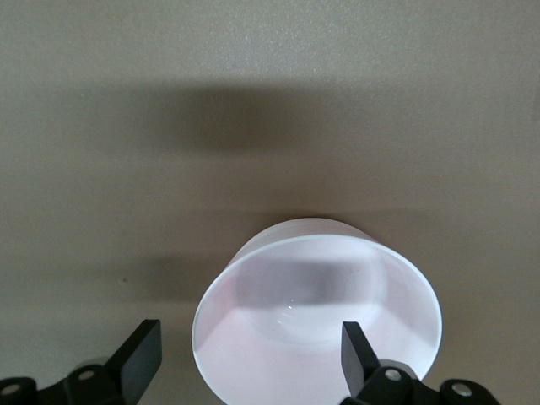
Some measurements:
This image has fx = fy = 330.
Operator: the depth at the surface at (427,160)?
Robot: Close to 6.8 in.
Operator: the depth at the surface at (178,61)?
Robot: Close to 6.1 in.
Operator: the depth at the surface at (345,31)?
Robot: Close to 6.0 in.
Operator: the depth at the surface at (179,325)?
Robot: Close to 8.4 in.
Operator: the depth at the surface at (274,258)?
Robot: Close to 7.6 in.
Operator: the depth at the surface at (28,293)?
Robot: Close to 8.0 in.
